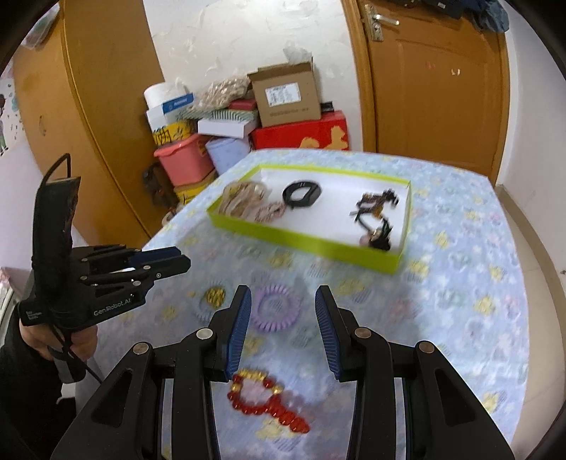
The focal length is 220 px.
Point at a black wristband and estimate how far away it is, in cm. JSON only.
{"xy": [311, 195], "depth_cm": 31.6}
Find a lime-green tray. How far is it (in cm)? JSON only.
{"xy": [382, 261], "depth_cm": 20.4}
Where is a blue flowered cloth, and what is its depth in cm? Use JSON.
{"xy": [455, 293], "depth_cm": 17.1}
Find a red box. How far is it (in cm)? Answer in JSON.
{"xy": [327, 133], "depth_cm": 79.7}
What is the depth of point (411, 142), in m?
0.841
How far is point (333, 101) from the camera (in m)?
0.830
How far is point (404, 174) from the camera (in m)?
0.342
